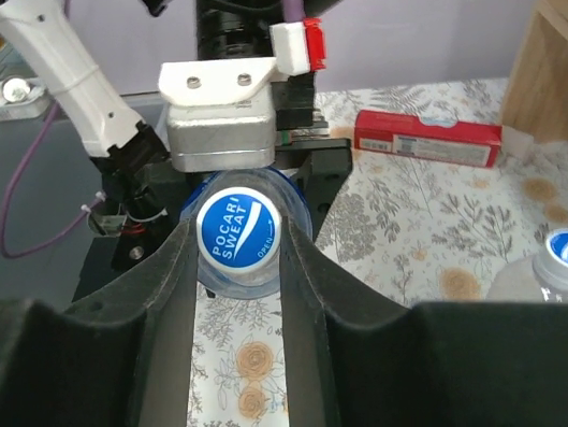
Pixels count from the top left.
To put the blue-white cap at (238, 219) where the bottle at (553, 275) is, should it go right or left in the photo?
Right
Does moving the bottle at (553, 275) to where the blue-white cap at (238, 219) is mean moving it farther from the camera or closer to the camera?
Closer
